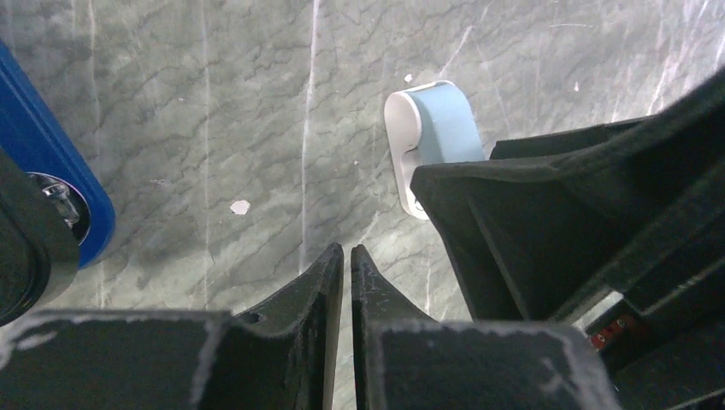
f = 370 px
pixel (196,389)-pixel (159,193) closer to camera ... Pixel (196,389).
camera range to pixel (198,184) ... 14.1 cm.
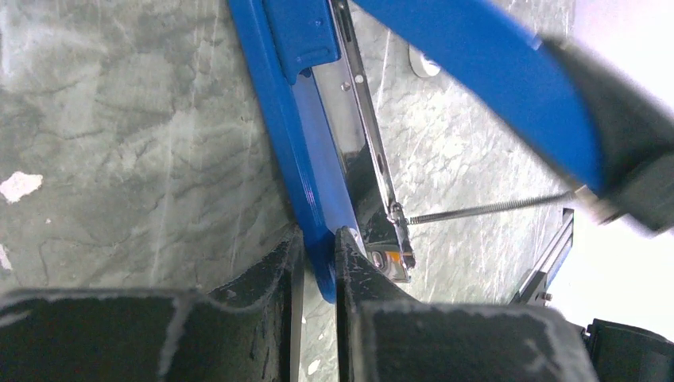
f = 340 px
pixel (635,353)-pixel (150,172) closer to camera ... Pixel (150,172).
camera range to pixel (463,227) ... 28.0 cm.
